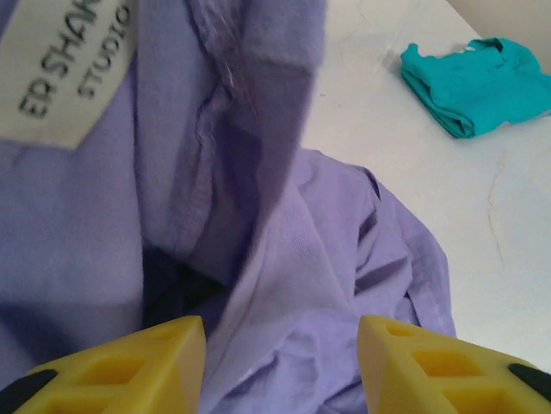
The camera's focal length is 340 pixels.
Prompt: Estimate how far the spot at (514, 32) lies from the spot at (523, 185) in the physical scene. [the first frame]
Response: 13.7 in

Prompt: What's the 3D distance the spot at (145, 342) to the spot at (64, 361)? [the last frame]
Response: 0.6 in

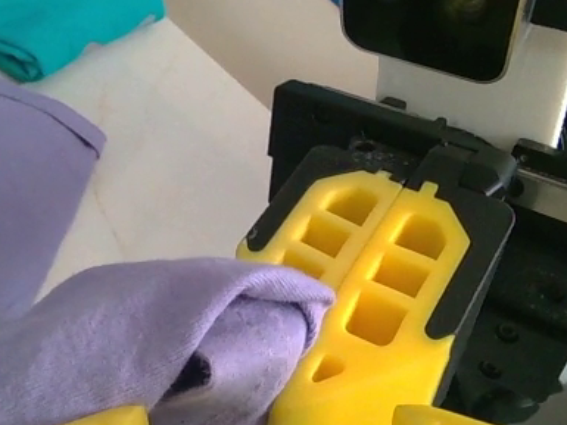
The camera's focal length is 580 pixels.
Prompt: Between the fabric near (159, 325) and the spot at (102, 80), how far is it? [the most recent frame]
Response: 18.7 in

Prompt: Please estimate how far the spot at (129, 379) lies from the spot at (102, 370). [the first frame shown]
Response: 0.2 in

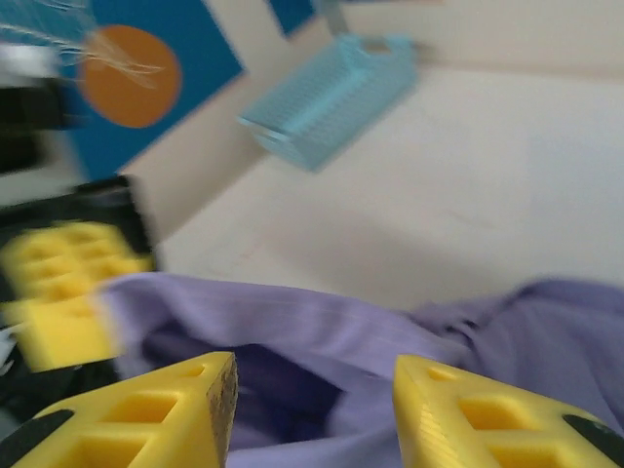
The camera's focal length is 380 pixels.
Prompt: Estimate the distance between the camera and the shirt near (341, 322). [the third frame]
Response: 6.5 in

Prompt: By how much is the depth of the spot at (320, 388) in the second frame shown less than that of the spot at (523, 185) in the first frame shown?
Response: 12.6 in

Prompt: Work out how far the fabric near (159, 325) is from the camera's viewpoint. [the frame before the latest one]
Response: 3.7 in

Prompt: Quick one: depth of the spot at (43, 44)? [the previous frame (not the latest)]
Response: 17.6 in

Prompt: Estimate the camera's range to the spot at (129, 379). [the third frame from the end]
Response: 2.8 in

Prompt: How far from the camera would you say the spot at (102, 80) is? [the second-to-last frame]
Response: 20.6 in

